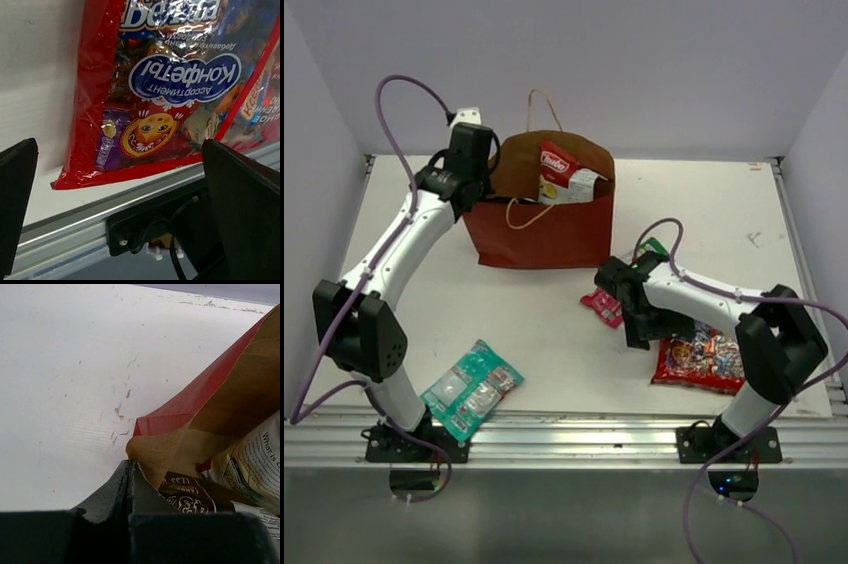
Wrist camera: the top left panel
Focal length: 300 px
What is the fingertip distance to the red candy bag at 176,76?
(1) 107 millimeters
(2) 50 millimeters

2

